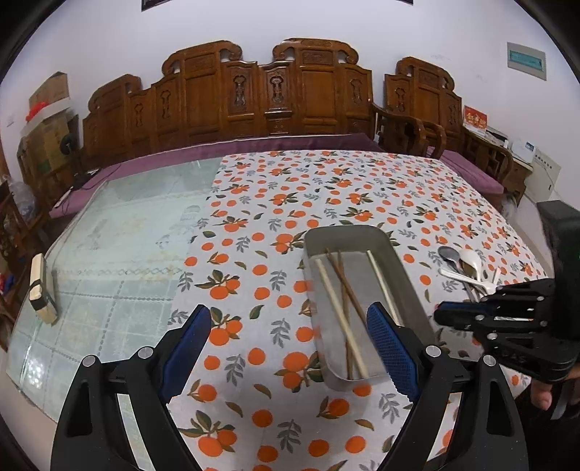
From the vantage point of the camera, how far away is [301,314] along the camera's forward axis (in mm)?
273

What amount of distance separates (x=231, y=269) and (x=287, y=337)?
0.136 metres

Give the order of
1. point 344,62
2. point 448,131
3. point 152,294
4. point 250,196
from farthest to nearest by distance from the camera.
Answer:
1. point 448,131
2. point 344,62
3. point 250,196
4. point 152,294

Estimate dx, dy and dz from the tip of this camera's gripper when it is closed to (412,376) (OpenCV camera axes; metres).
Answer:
(0.046, 0.013, -0.068)

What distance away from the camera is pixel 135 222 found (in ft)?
1.421

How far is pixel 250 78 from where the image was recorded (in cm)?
102.7

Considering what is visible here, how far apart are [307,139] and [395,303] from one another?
1.058 meters

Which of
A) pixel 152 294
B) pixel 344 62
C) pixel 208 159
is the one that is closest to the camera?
pixel 152 294

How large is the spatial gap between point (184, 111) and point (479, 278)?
1.546m

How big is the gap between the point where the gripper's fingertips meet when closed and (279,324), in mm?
146

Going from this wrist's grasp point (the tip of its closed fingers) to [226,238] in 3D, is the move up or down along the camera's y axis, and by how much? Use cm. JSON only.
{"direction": "up", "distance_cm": 4.9}

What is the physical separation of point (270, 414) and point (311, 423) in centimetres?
4.4

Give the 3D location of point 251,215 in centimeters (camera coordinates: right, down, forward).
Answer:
(-7.4, -6.1, 42.7)

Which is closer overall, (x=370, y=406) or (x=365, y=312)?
(x=370, y=406)

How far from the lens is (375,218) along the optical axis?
0.417 meters

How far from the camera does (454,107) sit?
1080 mm

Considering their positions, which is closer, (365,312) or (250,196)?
(365,312)

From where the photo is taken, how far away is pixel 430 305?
0.887ft

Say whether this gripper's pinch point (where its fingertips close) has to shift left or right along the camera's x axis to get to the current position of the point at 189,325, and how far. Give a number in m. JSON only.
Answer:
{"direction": "left", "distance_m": 0.046}

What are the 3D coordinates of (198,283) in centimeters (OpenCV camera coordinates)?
(-13.4, 5.4, 30.8)

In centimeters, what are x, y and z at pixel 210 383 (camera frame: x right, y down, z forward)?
(-8.9, 15.3, 20.4)

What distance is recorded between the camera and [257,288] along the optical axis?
0.303m

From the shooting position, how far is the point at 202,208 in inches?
17.78

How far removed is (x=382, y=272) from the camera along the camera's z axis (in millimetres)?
314

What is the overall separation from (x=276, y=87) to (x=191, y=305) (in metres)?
1.286

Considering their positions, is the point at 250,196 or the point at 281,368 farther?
the point at 250,196

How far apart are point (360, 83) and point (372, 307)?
146.3 cm
